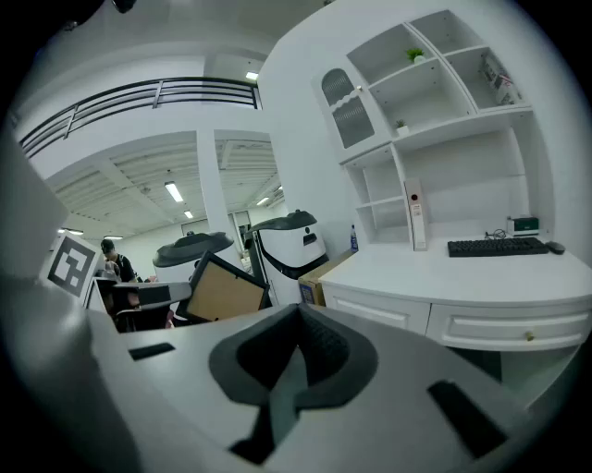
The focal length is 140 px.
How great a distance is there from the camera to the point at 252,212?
164.21 inches

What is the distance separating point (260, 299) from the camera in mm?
255

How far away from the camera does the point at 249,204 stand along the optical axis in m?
4.08

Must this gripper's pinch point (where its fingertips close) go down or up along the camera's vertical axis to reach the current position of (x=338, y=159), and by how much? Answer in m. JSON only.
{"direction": "up", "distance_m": 0.486}

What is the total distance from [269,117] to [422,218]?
231.4cm

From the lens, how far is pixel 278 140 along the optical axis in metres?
1.65

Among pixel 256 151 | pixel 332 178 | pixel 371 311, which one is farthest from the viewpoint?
pixel 256 151

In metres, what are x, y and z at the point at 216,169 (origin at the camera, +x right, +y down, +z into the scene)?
(-0.935, -0.768, 1.376)

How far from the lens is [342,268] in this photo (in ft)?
2.00

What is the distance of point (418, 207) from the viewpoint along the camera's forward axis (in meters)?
0.48

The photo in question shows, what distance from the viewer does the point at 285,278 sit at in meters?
1.03

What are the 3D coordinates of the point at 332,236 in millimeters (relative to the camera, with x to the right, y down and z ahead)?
(332, -4, 1342)

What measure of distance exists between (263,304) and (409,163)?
100.3 cm

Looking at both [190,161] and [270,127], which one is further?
[190,161]

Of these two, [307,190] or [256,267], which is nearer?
[256,267]

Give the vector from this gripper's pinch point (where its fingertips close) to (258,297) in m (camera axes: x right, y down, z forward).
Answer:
(-0.071, 0.067, 0.147)

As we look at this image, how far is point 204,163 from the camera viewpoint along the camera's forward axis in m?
1.29

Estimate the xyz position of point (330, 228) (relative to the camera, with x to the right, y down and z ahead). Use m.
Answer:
(0.313, -0.077, 1.342)

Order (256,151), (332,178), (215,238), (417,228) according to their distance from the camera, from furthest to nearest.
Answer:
(256,151), (332,178), (215,238), (417,228)

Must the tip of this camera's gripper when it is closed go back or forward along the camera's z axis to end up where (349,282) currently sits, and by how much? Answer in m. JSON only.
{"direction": "forward", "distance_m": 0.373}

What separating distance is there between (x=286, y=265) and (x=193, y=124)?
196.8 cm

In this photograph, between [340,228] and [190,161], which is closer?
[340,228]

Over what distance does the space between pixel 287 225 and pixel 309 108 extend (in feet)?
4.08

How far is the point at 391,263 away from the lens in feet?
1.65

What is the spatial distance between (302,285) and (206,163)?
1.62 m

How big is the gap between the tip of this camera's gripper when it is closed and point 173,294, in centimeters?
15.5

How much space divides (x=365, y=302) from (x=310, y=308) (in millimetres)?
424
